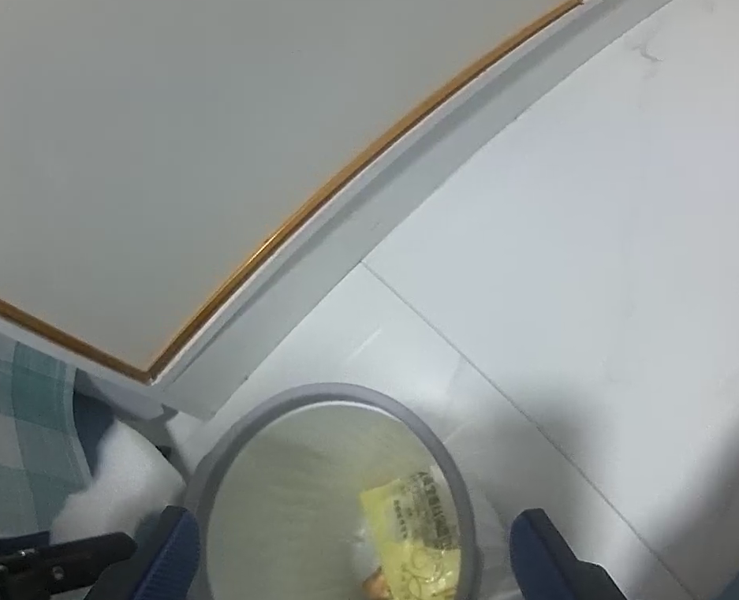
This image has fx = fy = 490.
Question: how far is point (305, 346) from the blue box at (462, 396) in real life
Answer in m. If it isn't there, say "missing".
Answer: missing

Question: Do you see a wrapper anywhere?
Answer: Yes.

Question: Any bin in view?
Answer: Yes.

